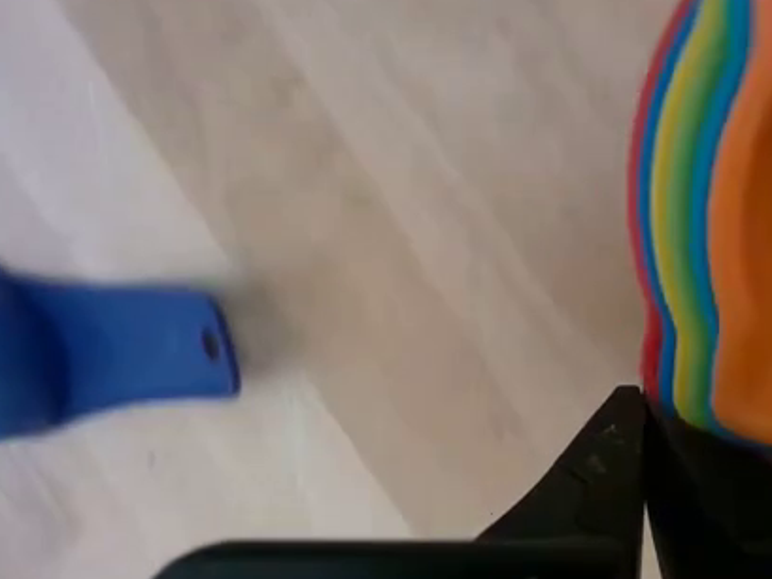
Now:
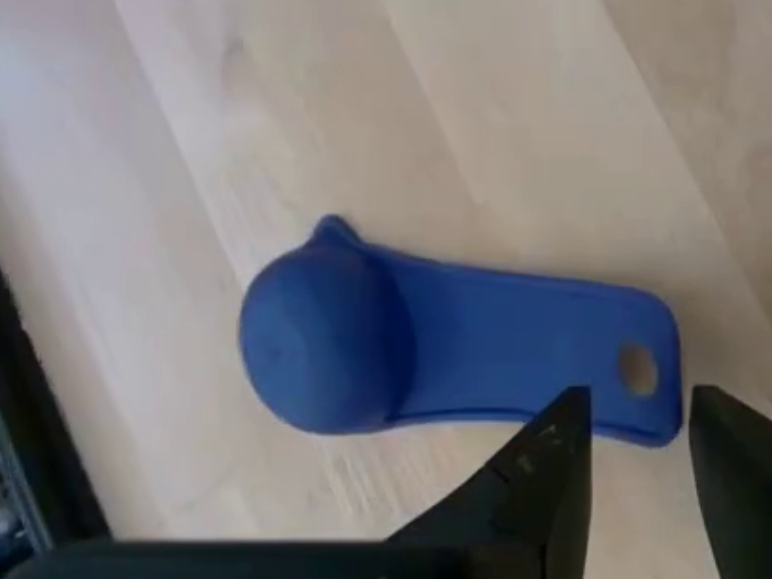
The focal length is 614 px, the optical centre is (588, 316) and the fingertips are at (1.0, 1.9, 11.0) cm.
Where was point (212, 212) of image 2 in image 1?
out of view
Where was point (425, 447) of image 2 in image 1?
[63, 439]
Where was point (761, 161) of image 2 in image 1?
[235, 200]
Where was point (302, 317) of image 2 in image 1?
out of view
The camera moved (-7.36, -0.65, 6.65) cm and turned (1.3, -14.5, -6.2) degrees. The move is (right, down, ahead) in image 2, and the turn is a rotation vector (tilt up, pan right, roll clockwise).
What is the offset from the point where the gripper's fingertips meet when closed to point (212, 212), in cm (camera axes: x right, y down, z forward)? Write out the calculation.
Same point in image 1: out of view, so can't triangulate
Depth by eye ≈ 18.6 cm
Right of the camera = (x − centre x) × depth / focal length = (212 − 588) × 18.6 / 614 = -11.4 cm
Down from the camera = (y − centre y) × depth / focal length = (212 − 316) × 18.6 / 614 = -3.2 cm
Offset = (right, down, depth) − fingertips = (-11.4, -3.2, 18.6) − (1.0, 1.9, 11.0) = (-12.4, -5.1, 7.6) cm
Would the fingertips close on that exact spot? no
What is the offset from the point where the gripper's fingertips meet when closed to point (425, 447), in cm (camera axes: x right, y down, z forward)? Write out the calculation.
Same point in image 1: (63, 439)
Lens distortion: small
With the camera's turn undone = (63, 439) rotated by (-1.3, 14.5, 6.2) degrees = (278, 392)
Parallax in x = 278 − 425 = -147 px
Pixels from centre = 278 − 588 = -310 px
Depth = (focal length × move right − pixels from centre × move ahead) / parallax = (614 × (-7.36) − (-310) × 6.65) / (-147) = (-4519.04 − (-2061.5)) / (-147) = -2457.54 / (-147) = 16.7 cm
Right of the camera = (x − centre x) × depth / focal length = (425 − 588) × 16.7 / 614 = -4.4 cm
Down from the camera = (y − centre y) × depth / focal length = (447 − 316) × 16.7 / 614 = 3.6 cm
Offset = (right, down, depth) − fingertips = (-4.4, 3.6, 16.7) − (1.0, 1.9, 11.0) = (-5.4, 1.7, 5.7) cm
Would the fingertips close on that exact spot? no
